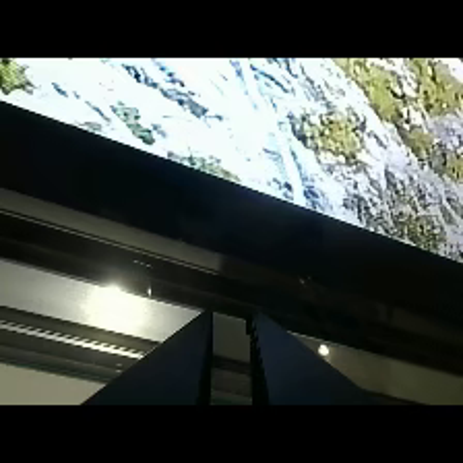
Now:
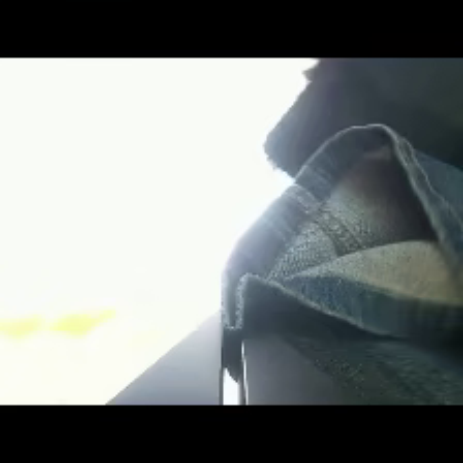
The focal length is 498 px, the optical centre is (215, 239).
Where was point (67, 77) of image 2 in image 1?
out of view
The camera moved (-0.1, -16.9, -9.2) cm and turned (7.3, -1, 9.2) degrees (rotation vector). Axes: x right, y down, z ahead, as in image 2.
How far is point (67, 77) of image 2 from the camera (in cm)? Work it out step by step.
In image 1: out of view, so can't triangulate
Depth ≈ 26.0 cm
